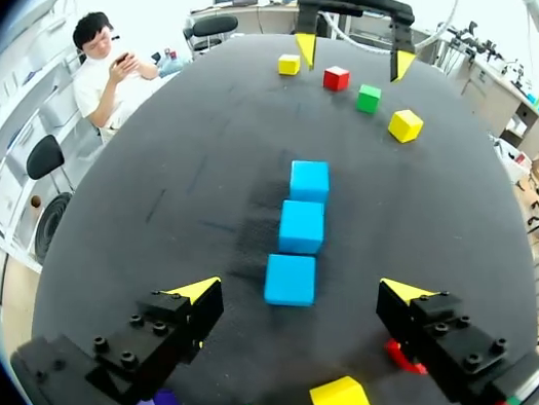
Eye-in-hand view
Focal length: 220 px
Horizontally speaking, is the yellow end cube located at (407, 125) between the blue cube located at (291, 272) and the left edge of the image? No
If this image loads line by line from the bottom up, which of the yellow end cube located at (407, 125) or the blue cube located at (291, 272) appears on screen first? The blue cube
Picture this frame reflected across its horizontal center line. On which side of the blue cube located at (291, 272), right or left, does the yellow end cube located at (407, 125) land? Right
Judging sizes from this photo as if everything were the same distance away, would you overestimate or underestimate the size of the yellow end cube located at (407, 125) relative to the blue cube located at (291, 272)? Underestimate
